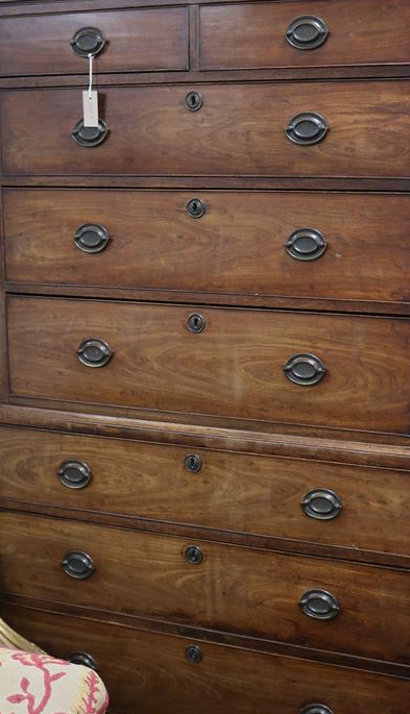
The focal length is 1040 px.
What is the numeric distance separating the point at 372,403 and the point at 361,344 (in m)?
0.12

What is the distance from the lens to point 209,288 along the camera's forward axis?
2.16m

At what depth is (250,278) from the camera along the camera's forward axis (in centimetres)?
212

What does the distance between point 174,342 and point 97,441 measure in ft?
0.98

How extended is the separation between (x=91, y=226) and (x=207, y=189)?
28 cm

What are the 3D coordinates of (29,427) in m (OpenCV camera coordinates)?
(-0.40, 0.16, 2.38)

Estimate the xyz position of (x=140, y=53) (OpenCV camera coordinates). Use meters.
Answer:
(-0.13, -0.63, 2.16)

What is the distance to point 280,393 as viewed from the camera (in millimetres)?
2128

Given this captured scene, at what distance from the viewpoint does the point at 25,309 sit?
2366mm

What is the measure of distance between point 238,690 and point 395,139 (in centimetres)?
122

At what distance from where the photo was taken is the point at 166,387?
7.35 ft

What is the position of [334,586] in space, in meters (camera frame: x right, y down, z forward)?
(0.27, 0.47, 2.12)

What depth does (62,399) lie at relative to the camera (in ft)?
7.74

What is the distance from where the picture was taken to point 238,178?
6.88 ft

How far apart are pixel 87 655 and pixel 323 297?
40.2 inches

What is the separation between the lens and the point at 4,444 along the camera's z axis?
7.96 feet

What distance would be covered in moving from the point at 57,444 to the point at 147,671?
21.9 inches

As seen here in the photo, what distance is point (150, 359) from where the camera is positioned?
2.25 meters
